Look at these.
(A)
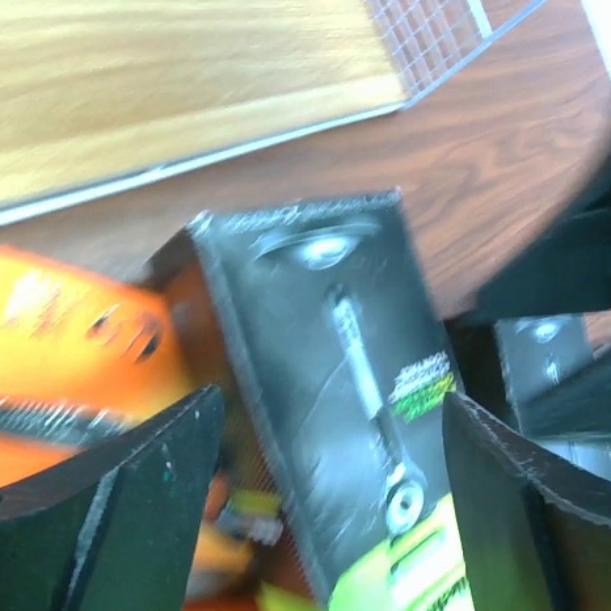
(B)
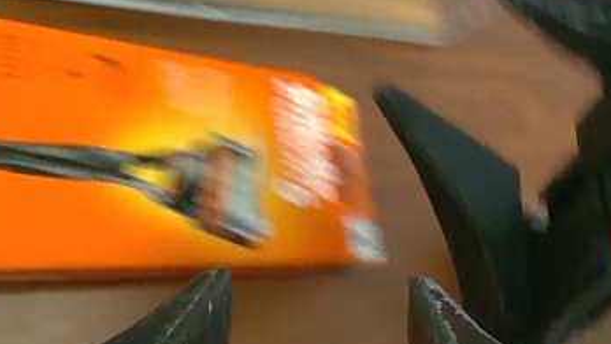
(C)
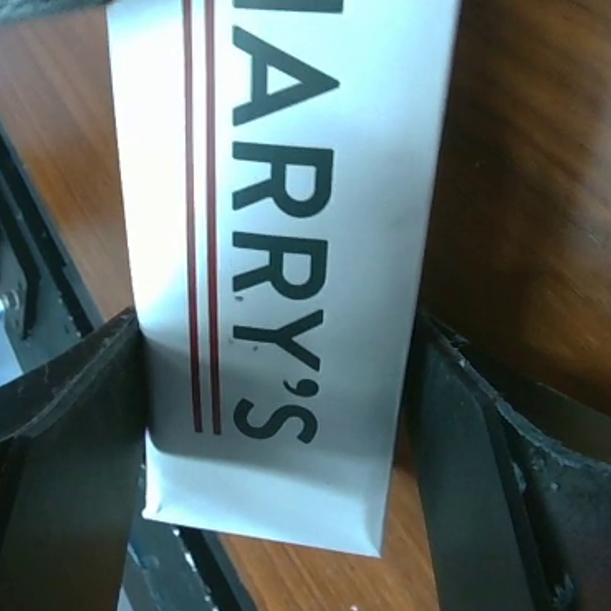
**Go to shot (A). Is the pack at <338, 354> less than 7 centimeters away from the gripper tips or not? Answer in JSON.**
{"value": true}

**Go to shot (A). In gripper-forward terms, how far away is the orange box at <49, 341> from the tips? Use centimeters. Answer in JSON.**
{"value_cm": 3.6}

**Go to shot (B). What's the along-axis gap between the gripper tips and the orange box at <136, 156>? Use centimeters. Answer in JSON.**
{"value_cm": 11.3}

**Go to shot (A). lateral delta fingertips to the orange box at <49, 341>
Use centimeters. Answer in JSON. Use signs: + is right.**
{"right_cm": -10.3}

